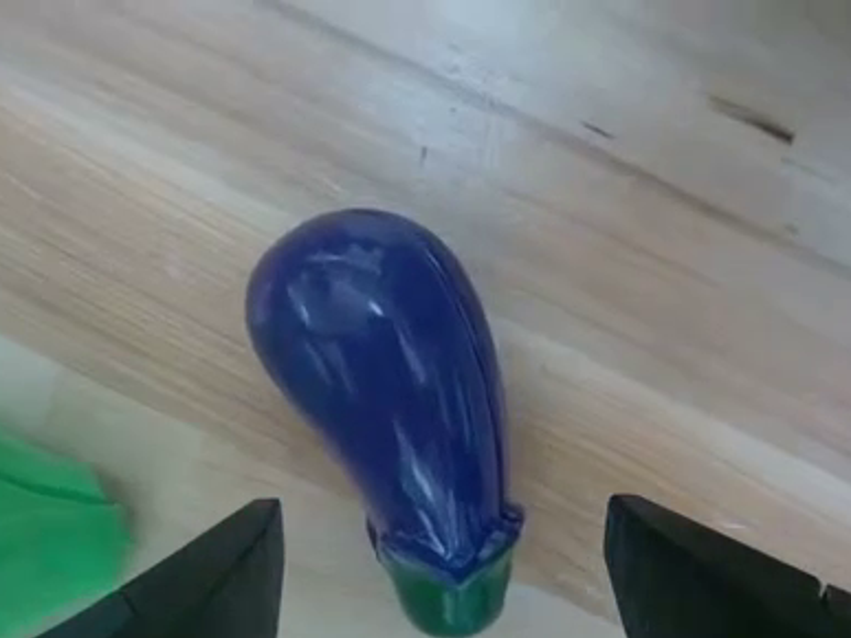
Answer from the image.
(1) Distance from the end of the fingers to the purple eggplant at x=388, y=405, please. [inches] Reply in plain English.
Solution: The gap is 0.8 inches.
